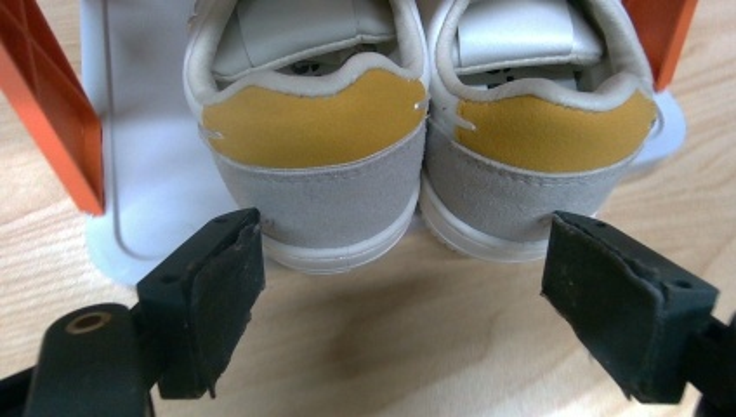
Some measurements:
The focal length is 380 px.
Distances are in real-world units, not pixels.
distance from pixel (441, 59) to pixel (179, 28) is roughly 13.8 centimeters
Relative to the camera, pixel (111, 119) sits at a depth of 14.7 centimeters.
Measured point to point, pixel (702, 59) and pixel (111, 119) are 27.9 centimeters apart.
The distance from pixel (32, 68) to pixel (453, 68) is 12.1 centimeters.
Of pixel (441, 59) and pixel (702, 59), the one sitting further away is pixel (702, 59).
